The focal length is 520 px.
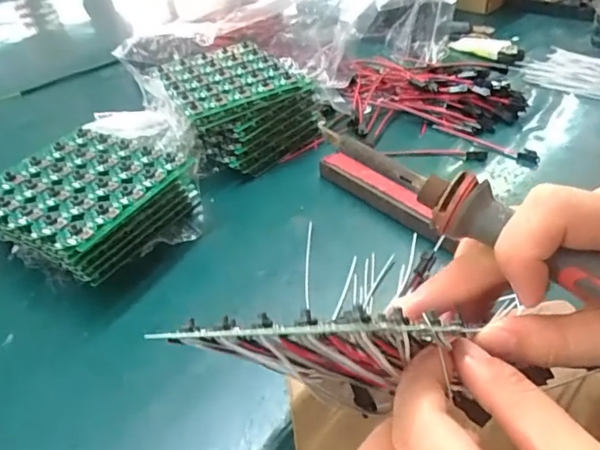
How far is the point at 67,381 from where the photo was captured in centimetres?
30.2

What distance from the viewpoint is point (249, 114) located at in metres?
0.44

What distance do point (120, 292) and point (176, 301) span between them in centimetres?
4.3

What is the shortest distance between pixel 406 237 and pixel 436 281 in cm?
15.7

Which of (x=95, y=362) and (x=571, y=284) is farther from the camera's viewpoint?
(x=95, y=362)

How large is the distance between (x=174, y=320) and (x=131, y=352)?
31 millimetres

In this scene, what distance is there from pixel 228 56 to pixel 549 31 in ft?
1.43

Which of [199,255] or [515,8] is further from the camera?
[515,8]

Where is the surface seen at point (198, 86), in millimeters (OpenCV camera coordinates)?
(-88, -121, 460)

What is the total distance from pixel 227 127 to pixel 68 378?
227mm

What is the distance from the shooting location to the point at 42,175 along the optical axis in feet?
1.24

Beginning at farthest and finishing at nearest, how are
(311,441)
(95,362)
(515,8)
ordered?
(515,8)
(95,362)
(311,441)

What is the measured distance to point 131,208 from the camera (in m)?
0.34

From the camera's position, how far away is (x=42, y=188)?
0.37 metres

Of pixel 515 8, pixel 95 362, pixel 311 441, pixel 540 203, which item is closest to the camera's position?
pixel 540 203

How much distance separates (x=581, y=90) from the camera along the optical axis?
1.735 feet

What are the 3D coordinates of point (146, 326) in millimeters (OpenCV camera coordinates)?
(-94, 62, 326)

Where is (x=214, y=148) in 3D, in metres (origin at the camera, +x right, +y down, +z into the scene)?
(-0.074, -0.066, 0.455)

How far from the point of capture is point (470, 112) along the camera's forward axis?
1.616ft

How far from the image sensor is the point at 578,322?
0.19 m

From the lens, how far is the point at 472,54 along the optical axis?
2.009ft

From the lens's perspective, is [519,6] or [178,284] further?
[519,6]

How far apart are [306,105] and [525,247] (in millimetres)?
338
